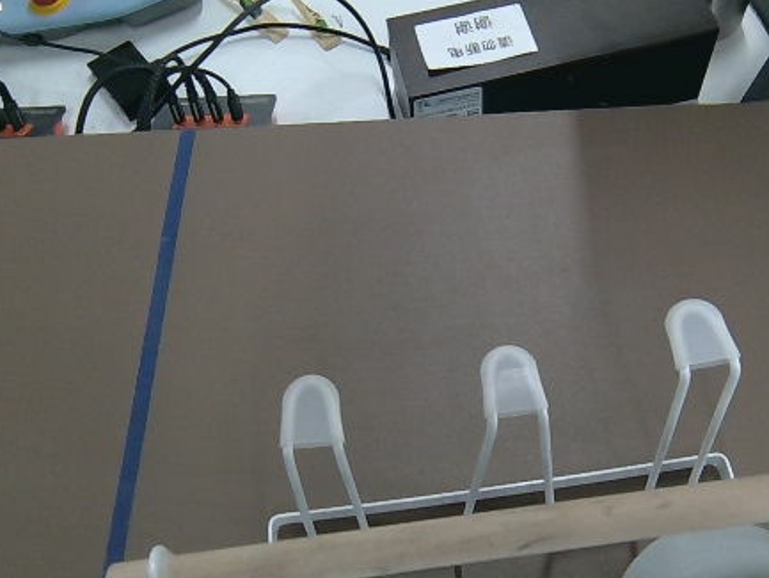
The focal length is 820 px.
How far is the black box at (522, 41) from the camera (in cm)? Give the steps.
Real span: about 23.0 cm
Endpoints: (391, 49), (715, 31)
Span in the image = sqrt((715 - 391)^2 + (49 - 31)^2) = 324 px
Depth = focal length * real span / span in the image = 820 * 23.0 / 324 = 58.2 cm
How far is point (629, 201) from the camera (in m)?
0.483
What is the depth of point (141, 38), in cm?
71.0
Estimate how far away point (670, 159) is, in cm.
49.4
